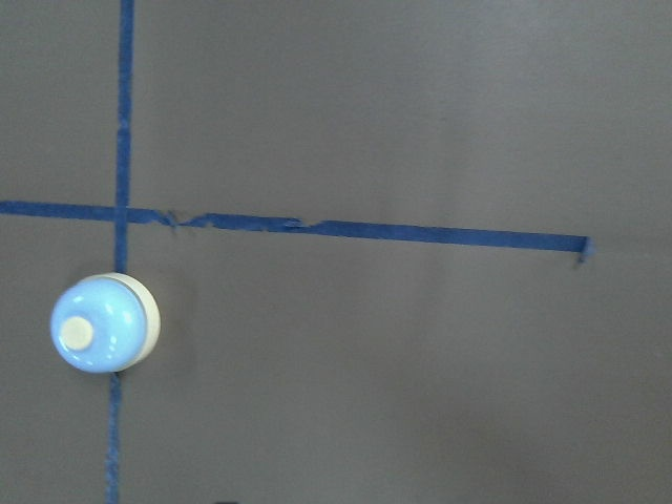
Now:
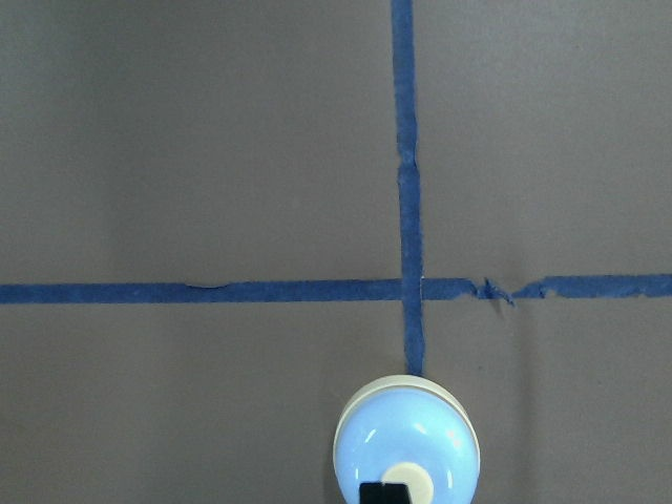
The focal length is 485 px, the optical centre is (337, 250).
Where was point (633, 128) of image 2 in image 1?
[269, 117]
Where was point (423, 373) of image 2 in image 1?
[125, 271]
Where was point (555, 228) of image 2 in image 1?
[215, 181]
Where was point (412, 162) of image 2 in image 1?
[126, 127]
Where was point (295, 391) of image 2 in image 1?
[43, 277]
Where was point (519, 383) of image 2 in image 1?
[184, 282]
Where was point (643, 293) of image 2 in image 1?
[265, 229]
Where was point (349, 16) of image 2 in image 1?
[92, 21]
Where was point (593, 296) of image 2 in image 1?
[234, 228]
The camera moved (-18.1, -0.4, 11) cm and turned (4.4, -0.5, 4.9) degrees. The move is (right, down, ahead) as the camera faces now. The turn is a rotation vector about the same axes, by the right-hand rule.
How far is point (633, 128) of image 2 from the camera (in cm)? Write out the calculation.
Match in image 1: (269, 117)
Lens distortion: small
Corrected for the turn = (269, 117) rotated by (-4.4, 0.5, -4.9) degrees = (265, 162)
Parallax in x = 265 − 633 = -368 px
Pixels from centre = 265 − 337 = -72 px
Depth = (focal length × move right − pixels from centre × move ahead) ÷ parallax = (485 × (-18.1) − (-72) × 11) ÷ (-368) = (-8778.5 − (-792)) ÷ (-368) = -7986.5 ÷ (-368) = 21.7 cm
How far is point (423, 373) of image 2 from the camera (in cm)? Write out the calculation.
Match in image 1: (125, 271)
Lens distortion: small
Corrected for the turn = (125, 271) rotated by (-4.4, 0.5, -4.9) degrees = (133, 326)
Parallax in x = 133 − 423 = -290 px
Pixels from centre = 133 − 337 = -204 px
Depth = (focal length × move right − pixels from centre × move ahead) ÷ parallax = (485 × (-18.1) − (-204) × 11) ÷ (-290) = (-8778.5 − (-2244)) ÷ (-290) = -6534.5 ÷ (-290) = 22.5 cm
